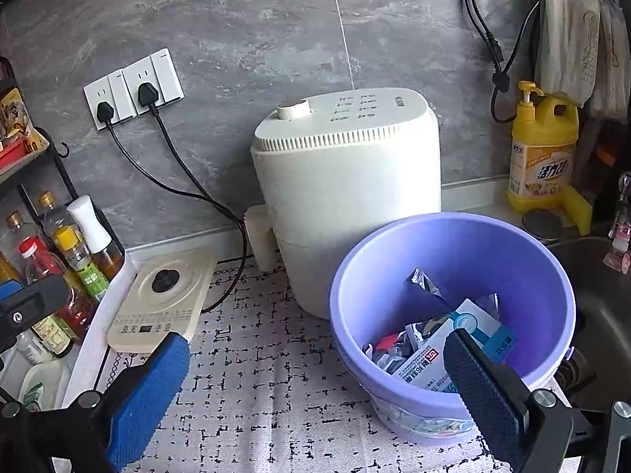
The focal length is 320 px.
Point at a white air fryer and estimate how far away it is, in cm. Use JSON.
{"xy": [347, 195], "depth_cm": 29.7}
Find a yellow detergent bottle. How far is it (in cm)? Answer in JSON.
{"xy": [544, 153], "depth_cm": 43.4}
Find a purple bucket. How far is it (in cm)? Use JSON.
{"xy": [452, 263], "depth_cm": 31.1}
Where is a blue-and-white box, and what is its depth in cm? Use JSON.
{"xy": [434, 357], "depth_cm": 25.1}
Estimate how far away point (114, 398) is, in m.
0.066
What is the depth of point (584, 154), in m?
0.458
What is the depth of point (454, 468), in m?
0.237
